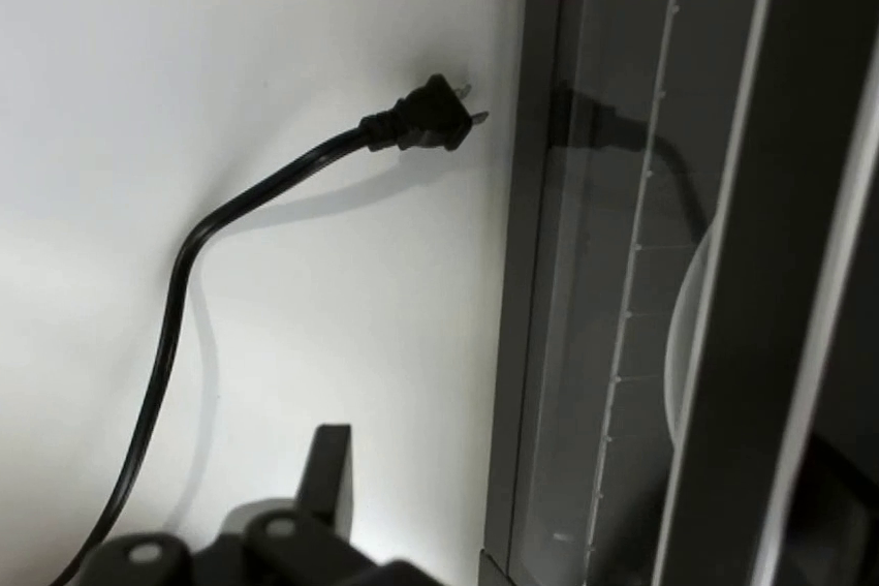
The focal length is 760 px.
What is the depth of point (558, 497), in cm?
32.8
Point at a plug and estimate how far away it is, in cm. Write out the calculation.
Location: (426, 121)
Endpoints: (406, 95), (438, 147)
Apparent span = sqrt((438 - 406)^2 + (147 - 95)^2) = 61 px
True span: about 2.2 cm
Depth = focal length * true span / apparent span = 760 * 2.2 / 61 = 27.4 cm
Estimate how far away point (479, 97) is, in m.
0.30
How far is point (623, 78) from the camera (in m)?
0.26
